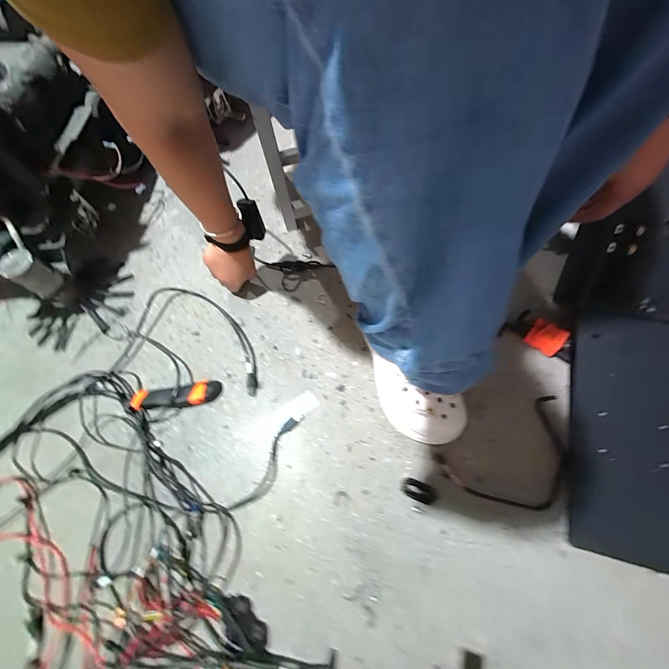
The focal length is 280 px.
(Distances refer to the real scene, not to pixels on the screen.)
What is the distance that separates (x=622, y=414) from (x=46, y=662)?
32.61 inches

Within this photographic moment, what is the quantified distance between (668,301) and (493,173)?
0.575 meters

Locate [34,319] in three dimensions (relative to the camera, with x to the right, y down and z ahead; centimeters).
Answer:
(-60.8, -3.0, 57.7)

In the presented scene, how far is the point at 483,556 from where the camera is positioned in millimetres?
384

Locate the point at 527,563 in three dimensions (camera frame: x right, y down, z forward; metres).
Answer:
(0.258, 0.306, 0.380)

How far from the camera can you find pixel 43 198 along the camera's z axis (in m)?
0.497

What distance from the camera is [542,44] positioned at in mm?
126

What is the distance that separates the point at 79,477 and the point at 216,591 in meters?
0.280

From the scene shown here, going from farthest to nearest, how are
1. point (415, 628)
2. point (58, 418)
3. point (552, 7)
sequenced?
point (58, 418)
point (415, 628)
point (552, 7)

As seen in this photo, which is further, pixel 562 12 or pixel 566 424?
pixel 566 424

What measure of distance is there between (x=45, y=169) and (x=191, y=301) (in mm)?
327

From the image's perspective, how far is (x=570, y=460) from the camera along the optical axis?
0.417 m

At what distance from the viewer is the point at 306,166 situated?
194 mm

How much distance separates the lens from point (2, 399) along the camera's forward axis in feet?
1.730

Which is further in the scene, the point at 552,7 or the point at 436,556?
the point at 436,556

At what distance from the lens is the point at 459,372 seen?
1.053ft

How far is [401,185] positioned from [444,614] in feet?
1.632

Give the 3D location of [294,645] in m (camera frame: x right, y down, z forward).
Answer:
(-0.051, 0.392, 0.359)

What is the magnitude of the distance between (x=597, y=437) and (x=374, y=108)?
1.692ft

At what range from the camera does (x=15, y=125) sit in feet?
1.591

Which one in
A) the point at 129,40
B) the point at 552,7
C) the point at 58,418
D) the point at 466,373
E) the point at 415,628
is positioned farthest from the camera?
the point at 58,418

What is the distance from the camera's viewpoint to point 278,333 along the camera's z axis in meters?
0.549

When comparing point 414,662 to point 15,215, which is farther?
point 15,215
